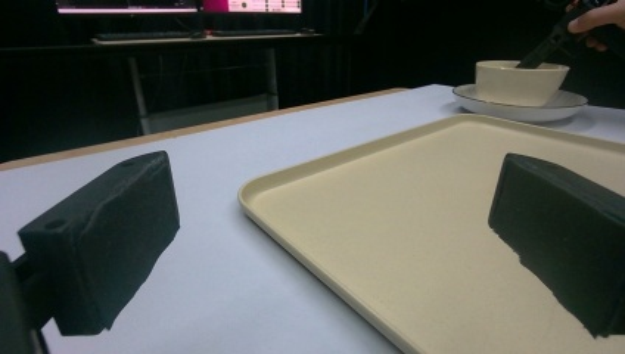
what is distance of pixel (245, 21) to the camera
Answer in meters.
Depth: 1.698 m.
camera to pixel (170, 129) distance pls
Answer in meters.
1.646 m, roughly.
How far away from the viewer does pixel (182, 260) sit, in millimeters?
It's 198 mm away.
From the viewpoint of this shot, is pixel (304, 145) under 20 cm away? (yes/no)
No
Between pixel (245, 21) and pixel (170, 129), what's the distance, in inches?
Around 27.3 in, point to point.
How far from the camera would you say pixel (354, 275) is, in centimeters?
It's about 18.5 cm away.
